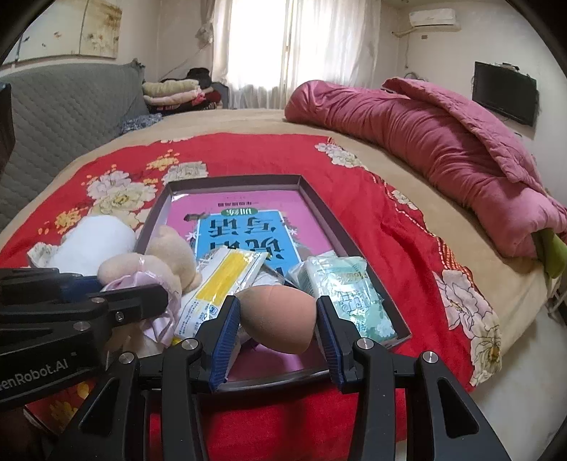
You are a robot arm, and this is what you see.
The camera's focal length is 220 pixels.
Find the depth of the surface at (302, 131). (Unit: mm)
884

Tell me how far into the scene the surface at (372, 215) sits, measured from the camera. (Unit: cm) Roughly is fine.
33

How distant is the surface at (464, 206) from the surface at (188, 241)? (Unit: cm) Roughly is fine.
60

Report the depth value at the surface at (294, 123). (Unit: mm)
1087

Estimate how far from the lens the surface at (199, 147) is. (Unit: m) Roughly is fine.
0.58

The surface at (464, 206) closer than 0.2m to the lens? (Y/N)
N

